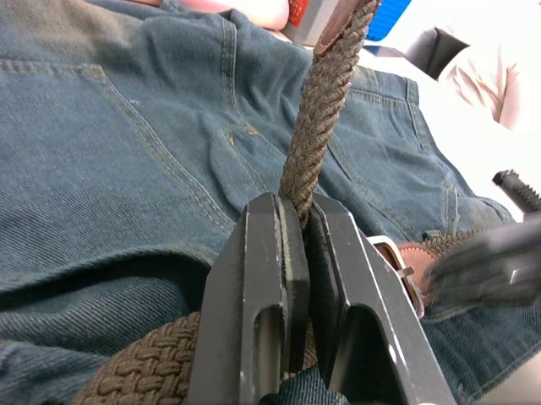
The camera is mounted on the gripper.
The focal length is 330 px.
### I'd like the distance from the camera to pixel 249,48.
The camera sees pixel 249,48 at a depth of 28.5 cm.

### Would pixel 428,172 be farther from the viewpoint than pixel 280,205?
yes

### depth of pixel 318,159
The camera is separated from pixel 318,159 by 8.1 cm.

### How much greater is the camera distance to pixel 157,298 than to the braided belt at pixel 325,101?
From the viewpoint, pixel 157,298 is farther than the braided belt at pixel 325,101 by approximately 3.2 cm.

